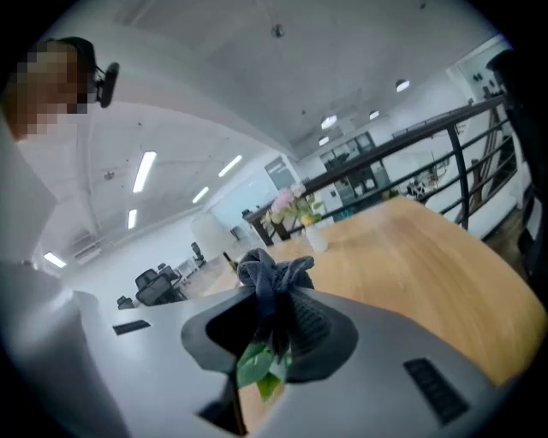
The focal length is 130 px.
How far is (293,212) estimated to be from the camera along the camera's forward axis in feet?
1.58

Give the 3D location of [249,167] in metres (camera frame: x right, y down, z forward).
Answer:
(-1.001, -2.330, 5.188)

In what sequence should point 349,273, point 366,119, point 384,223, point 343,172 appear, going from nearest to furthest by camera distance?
point 349,273 < point 384,223 < point 343,172 < point 366,119

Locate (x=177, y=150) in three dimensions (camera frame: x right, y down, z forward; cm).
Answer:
(-264.9, -198.1, 284.9)

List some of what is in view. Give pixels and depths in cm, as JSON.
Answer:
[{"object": "cloth", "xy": [275, 275], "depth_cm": 10.1}]

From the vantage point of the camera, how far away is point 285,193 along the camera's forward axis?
48.0cm

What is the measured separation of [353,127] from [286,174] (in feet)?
12.84

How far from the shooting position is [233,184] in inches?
218.47

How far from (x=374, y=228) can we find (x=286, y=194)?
1.192 ft

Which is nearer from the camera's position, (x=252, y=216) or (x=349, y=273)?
(x=349, y=273)

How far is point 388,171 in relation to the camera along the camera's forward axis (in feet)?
16.66

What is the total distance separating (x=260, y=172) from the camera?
5139mm

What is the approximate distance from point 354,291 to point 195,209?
23.725 ft

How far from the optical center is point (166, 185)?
3.80 m

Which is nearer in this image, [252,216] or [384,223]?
[384,223]

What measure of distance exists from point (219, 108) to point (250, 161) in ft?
14.20

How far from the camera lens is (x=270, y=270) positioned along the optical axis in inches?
4.04

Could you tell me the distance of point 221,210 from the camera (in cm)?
603.3
